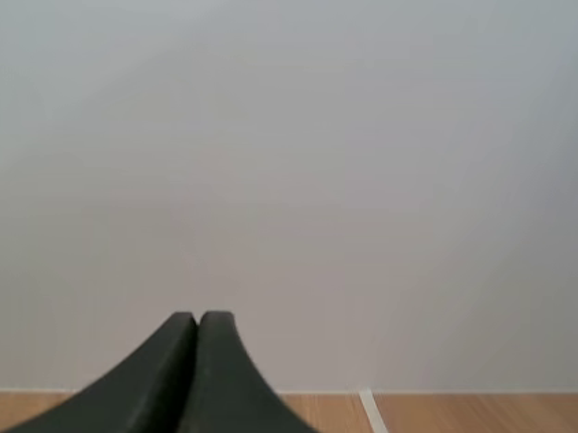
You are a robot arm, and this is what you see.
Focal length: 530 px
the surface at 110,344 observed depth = 457 millimetres.
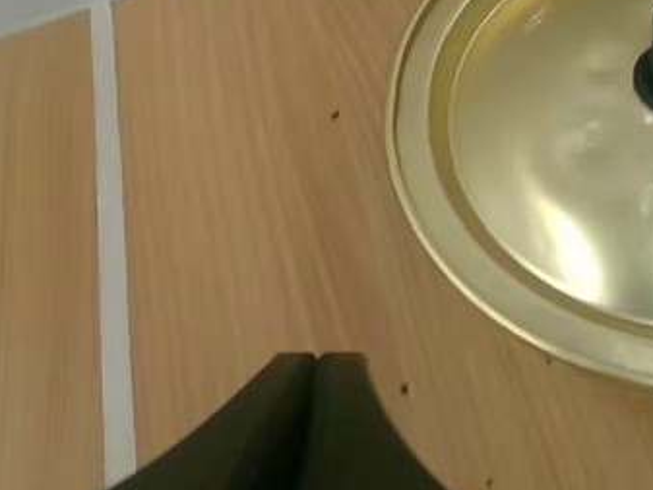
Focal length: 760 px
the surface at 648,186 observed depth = 188 millimetres.
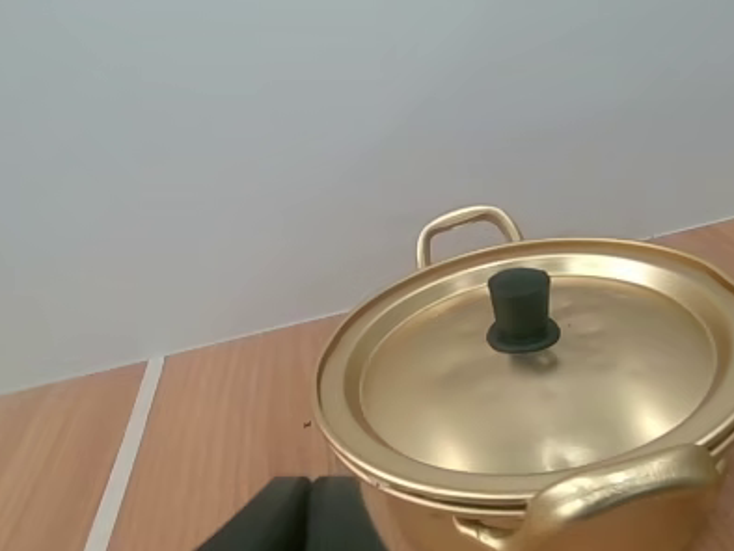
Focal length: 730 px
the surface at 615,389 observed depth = 237 millimetres.
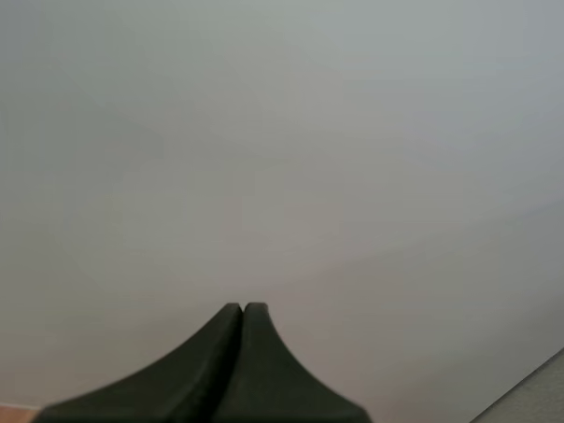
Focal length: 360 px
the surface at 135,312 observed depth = 403 millimetres.
